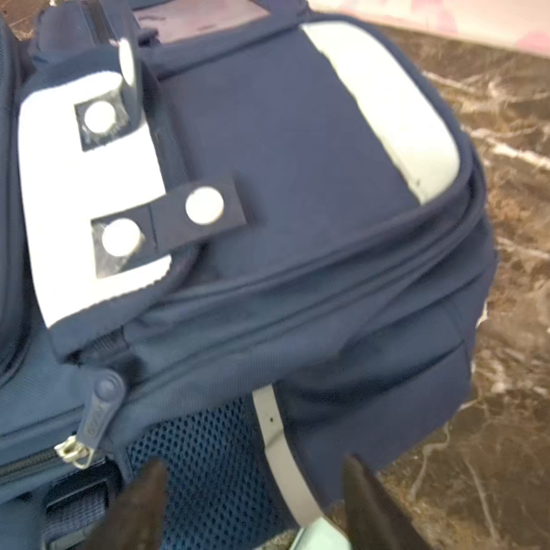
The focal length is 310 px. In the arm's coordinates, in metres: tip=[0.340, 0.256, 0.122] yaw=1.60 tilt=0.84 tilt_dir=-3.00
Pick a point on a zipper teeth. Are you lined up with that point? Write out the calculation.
Zipper teeth: at (46, 459)
Spot straight below the gripper: (268, 424)
Offset right in the image ≈ -0.077 m
Offset up in the image ≈ -0.006 m
Image right, in the arm's axes = (cos(yaw), sin(yaw)) = (cos(1.60), sin(1.60)) = (-0.029, 1.000)
Image up, in the arm's axes = (-sin(yaw), cos(yaw)) = (-1.000, -0.029)
Move = offset right × image right + offset up × image up = -0.077 × (-0.029, 1.000) + (-0.006) × (-1.000, -0.029) = (0.008, -0.077) m
New position = tip + move = (0.340, 0.256) + (0.008, -0.077) = (0.348, 0.179) m
Length of the move = √(0.008² + (-0.077)²) = 0.077 m
Lined up (within 0.02 m)? 0.077 ≥ 0.02, so no
